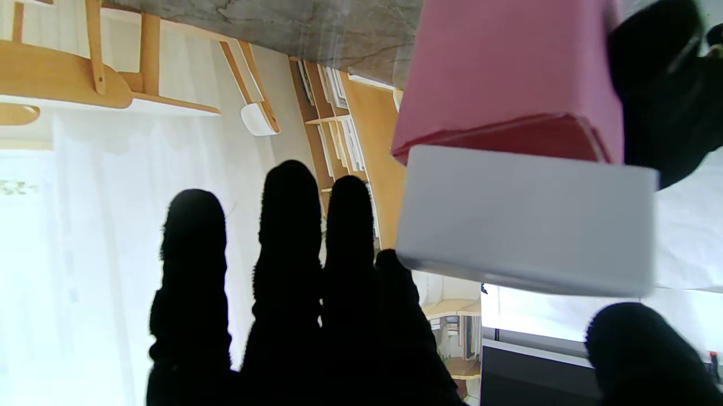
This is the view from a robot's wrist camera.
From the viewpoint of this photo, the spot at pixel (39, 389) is 234mm away.
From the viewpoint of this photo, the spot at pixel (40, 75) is 279mm away.
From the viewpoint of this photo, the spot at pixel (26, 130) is 264mm away.
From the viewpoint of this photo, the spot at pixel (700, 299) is 1313mm away.
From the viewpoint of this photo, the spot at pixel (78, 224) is 272mm away.
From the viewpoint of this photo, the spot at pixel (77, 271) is 264mm away.
